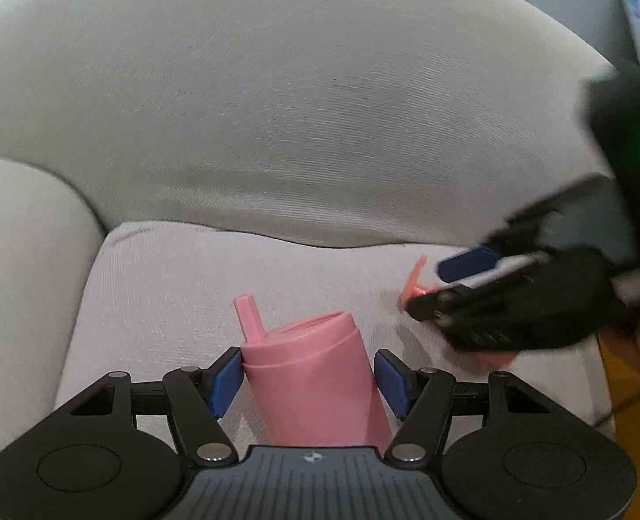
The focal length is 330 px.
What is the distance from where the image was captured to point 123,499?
0.127 feet

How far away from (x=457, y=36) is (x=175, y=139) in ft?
0.951

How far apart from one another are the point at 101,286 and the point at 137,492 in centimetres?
24.0

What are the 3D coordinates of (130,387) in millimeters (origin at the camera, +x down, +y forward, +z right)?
(36, 79, -54)

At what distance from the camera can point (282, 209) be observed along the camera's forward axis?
32.9cm

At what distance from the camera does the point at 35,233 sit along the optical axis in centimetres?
20.3

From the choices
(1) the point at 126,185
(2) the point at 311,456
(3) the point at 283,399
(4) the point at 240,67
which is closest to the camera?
(2) the point at 311,456

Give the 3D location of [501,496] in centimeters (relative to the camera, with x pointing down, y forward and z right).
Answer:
(4.1, 4.1, 3.3)

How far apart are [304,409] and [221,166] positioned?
0.248 metres

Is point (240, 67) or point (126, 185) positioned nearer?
point (240, 67)

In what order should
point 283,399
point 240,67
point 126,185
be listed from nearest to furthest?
point 283,399, point 240,67, point 126,185

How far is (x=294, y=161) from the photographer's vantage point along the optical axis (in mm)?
306

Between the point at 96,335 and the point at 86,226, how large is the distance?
11.9cm

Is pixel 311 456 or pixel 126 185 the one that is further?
pixel 126 185

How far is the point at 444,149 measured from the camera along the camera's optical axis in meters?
0.306

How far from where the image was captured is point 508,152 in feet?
1.010

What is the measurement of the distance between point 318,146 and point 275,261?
11.8cm

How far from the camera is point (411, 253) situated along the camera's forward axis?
0.292 m

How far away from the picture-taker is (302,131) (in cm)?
29.0

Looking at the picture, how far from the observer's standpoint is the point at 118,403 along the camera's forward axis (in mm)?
70

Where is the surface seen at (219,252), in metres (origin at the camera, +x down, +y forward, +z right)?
(-0.007, 0.265, -0.082)

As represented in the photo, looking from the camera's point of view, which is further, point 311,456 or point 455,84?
point 455,84

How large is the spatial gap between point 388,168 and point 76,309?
0.315 metres
